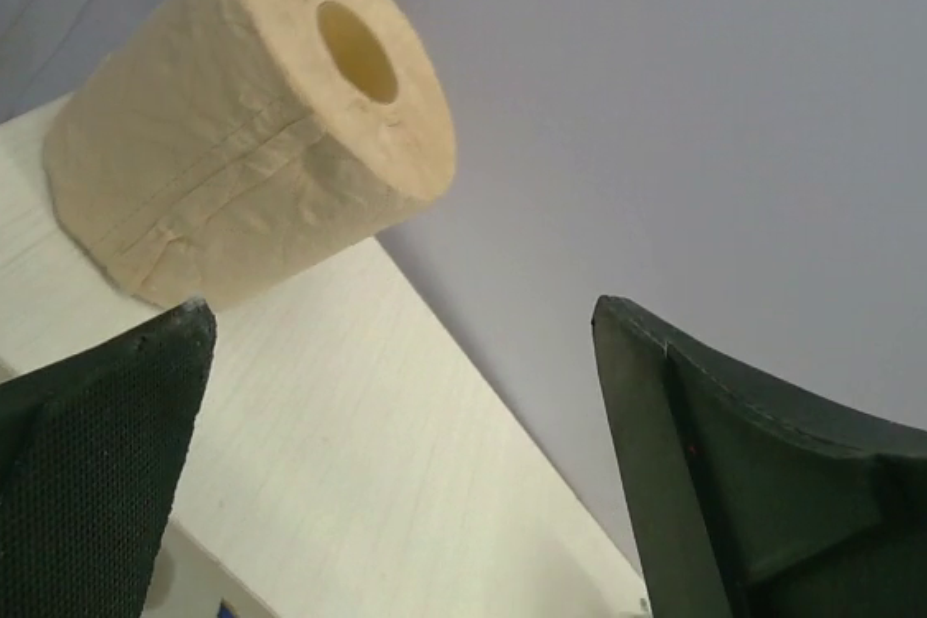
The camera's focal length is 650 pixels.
Input: Does the width of the roll @ 267,124 exceed 10 inches?
[1] Yes
[2] No
Output: [2] No
Input: From the camera, how far is the roll @ 267,124?
[1] 16 inches
[2] 8 inches
Output: [2] 8 inches
Input: I'm curious how long the roll @ 267,124 is.
[1] 6 inches
[2] 13 inches
Output: [1] 6 inches
